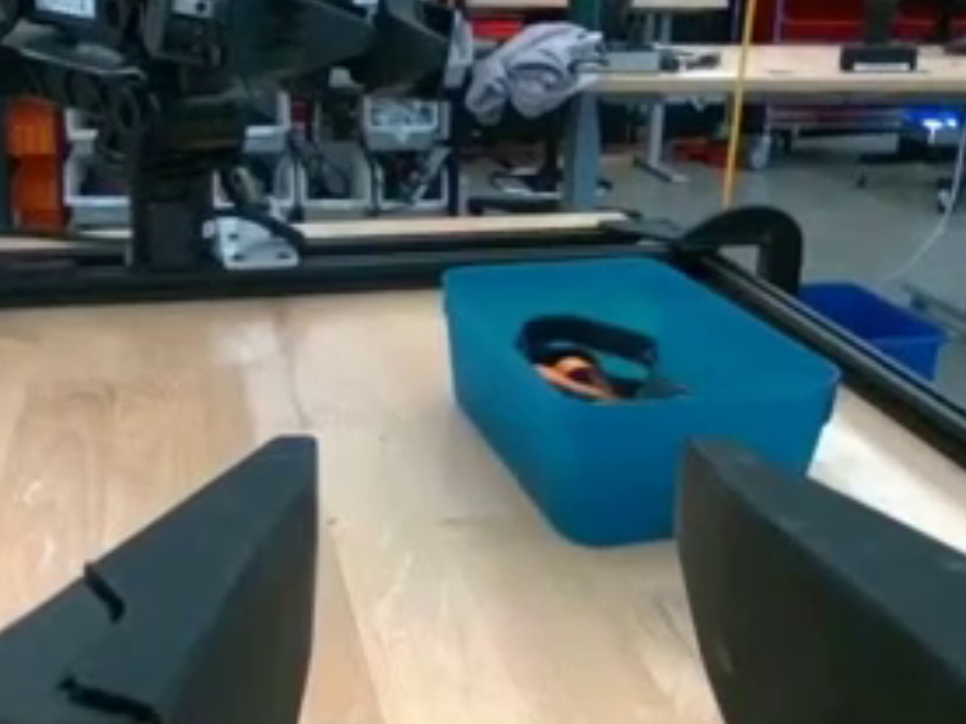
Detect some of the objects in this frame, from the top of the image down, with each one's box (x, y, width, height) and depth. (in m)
1. gray cloth: [466, 21, 136, 105], 2.283 m
2. blue plastic bin: [444, 259, 396, 287], 0.445 m
3. blue plastic bin: [798, 283, 150, 98], 2.515 m
4. black and orange tool: [518, 315, 164, 87], 0.555 m

